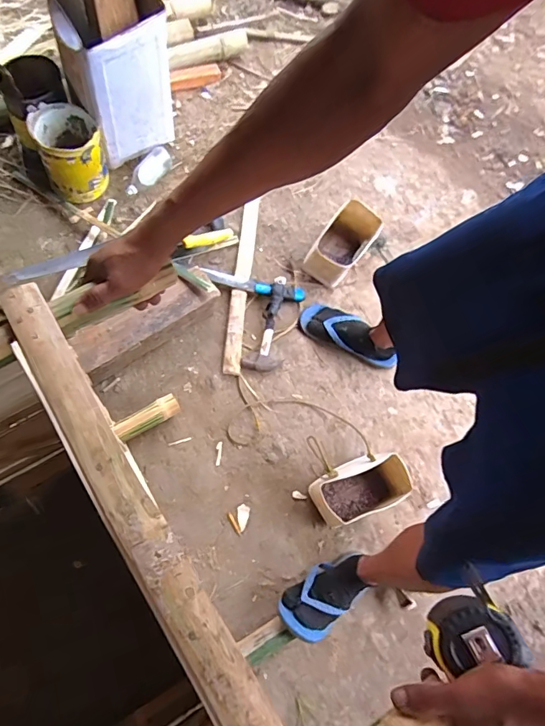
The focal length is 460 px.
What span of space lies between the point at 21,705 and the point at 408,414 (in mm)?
1120

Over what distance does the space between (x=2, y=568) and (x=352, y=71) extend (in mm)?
1099

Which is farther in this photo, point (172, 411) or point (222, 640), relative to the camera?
point (172, 411)

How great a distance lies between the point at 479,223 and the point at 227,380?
2.089 feet

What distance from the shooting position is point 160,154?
1328 mm

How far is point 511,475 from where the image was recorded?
0.60 metres

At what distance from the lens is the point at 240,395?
3.717 ft

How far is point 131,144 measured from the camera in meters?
1.31

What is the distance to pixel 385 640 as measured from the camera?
1.03 metres

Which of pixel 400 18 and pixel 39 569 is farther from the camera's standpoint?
pixel 39 569

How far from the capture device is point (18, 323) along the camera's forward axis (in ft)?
1.46

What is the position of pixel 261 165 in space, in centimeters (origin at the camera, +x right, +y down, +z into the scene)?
(-1.5, -17.2, 42.0)

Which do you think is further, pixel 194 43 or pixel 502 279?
pixel 194 43

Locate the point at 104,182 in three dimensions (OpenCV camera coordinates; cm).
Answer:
(-49.3, -50.9, 127.4)

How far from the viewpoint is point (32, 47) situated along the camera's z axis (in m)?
1.35

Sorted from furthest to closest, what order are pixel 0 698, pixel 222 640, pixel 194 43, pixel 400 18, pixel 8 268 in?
pixel 194 43
pixel 8 268
pixel 0 698
pixel 222 640
pixel 400 18

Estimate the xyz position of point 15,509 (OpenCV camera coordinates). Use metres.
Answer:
(-0.586, 0.336, 0.933)

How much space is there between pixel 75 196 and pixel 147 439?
0.73 metres

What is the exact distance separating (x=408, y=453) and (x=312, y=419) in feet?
0.84

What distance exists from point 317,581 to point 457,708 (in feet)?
1.93

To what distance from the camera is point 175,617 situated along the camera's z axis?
1.230 feet

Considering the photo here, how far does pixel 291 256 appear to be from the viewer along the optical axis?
131.6 centimetres

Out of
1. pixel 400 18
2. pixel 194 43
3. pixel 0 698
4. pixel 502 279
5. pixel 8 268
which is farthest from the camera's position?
pixel 194 43
